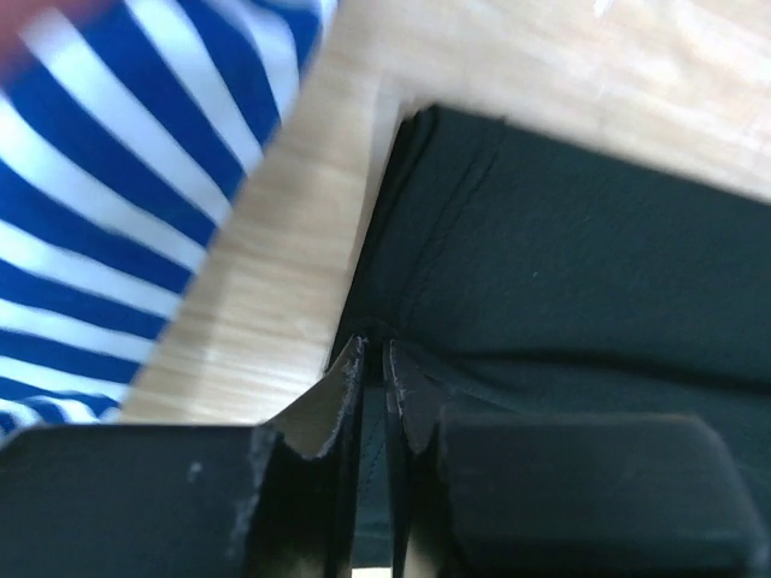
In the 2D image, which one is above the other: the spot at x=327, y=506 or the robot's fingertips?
In the 2D image, the robot's fingertips are above the spot at x=327, y=506.
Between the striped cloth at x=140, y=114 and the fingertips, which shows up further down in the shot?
In the shot, the fingertips appear further down.
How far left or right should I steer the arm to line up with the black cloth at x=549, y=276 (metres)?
Probably 0.062m to the right.
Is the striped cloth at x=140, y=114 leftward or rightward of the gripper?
Left for the striped cloth at x=140, y=114.
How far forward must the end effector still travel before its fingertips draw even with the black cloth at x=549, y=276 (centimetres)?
3.1cm from the fingertips.
